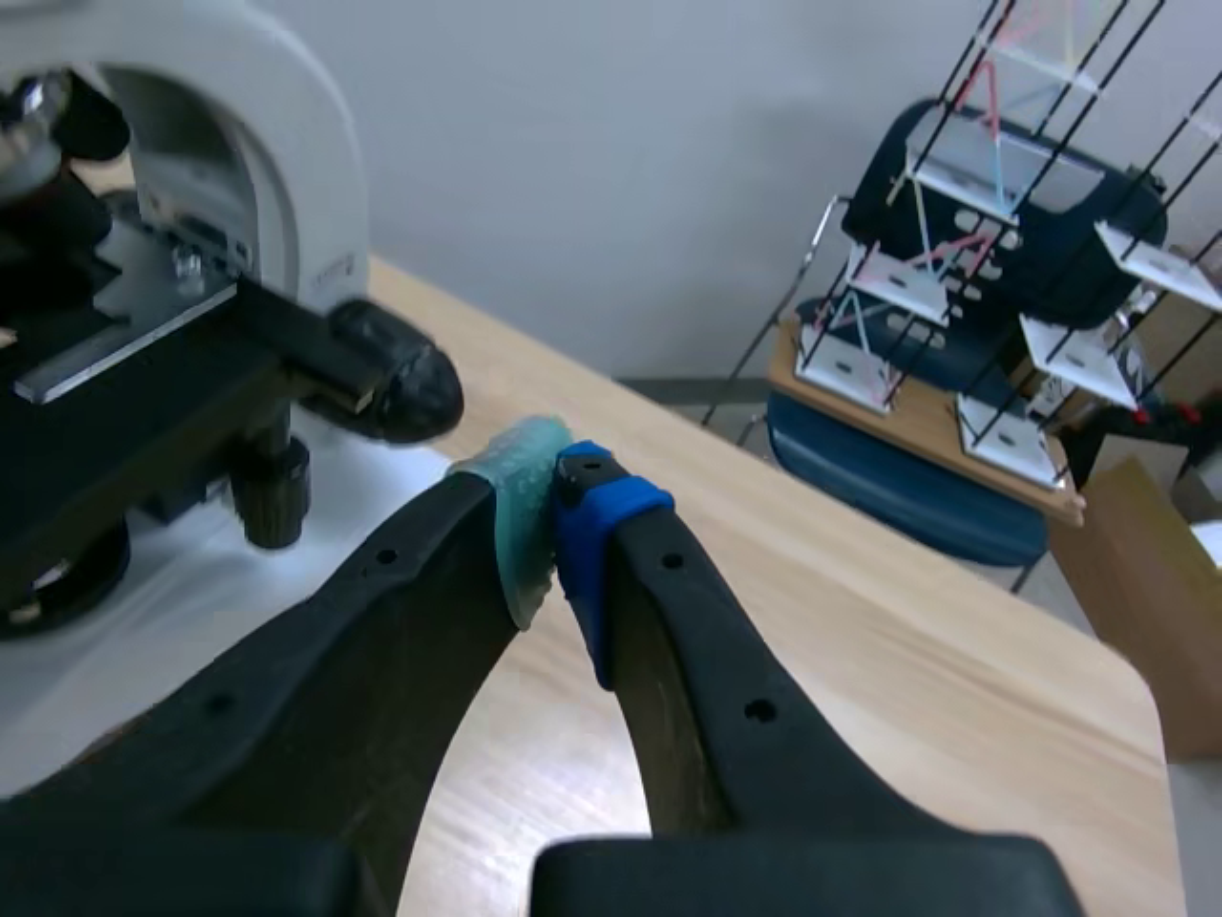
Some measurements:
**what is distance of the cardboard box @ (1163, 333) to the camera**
~1387 millimeters.

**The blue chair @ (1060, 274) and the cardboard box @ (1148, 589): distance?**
~731 millimeters.

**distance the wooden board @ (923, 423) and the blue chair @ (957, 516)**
~168 millimeters.

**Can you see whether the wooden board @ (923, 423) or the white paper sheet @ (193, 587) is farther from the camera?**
The wooden board.

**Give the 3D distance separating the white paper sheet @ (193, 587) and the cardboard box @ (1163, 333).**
~1638 millimeters.

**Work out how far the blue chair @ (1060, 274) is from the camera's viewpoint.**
~1188 millimeters.

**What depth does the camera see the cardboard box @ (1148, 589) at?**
~1489 millimeters.

